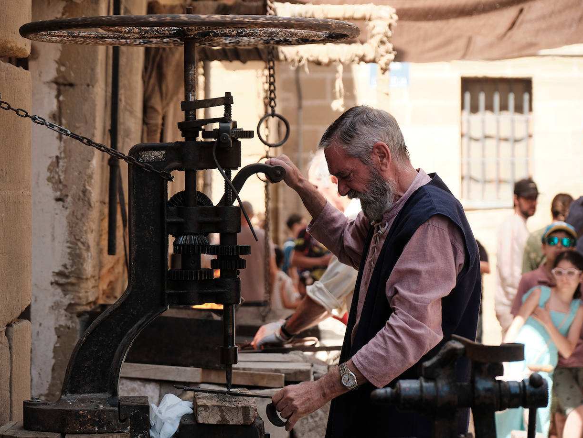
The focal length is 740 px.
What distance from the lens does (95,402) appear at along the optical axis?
85.1 inches

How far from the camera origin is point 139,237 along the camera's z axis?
7.21 feet

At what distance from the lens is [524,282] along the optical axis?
5.28 meters

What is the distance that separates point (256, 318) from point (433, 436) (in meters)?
2.99

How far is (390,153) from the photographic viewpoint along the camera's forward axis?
7.87 feet

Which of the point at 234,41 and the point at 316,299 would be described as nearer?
the point at 234,41

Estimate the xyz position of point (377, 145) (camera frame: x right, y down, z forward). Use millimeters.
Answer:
(274, -233, 2369)

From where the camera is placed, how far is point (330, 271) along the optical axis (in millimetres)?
3784

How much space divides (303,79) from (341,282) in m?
8.31

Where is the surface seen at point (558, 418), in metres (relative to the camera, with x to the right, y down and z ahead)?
(1.77, 1.32, 4.95)

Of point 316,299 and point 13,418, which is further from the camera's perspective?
point 316,299

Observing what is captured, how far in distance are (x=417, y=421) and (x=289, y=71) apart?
32.0 feet

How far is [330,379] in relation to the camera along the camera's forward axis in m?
2.21

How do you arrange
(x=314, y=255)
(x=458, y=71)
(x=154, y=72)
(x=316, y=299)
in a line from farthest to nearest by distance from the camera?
1. (x=458, y=71)
2. (x=314, y=255)
3. (x=154, y=72)
4. (x=316, y=299)

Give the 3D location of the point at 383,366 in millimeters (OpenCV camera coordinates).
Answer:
(268, 427, 2168)

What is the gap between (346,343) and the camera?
2.52m

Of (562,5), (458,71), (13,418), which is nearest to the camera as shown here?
(13,418)

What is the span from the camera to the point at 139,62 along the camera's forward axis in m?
5.17

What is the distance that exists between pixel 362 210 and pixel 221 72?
4.58 metres

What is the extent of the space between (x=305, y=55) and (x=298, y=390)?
323cm

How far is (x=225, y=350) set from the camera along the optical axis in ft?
7.45

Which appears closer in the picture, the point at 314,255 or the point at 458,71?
the point at 314,255

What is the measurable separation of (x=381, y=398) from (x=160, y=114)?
4.52m
